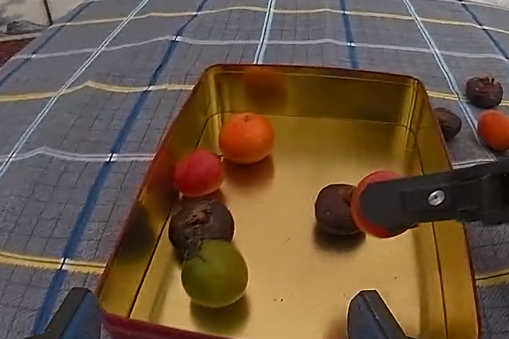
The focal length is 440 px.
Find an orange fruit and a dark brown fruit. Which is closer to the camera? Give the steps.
Orange fruit: at (247, 138), depth: about 30.7 cm
Dark brown fruit: at (336, 208), depth: about 25.9 cm
Comparison: 25.9 < 30.7
Answer: dark brown fruit
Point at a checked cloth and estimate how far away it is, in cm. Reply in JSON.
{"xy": [50, 140], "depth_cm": 37.4}
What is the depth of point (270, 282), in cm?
24.6
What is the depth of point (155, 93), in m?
0.42
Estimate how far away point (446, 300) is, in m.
0.21
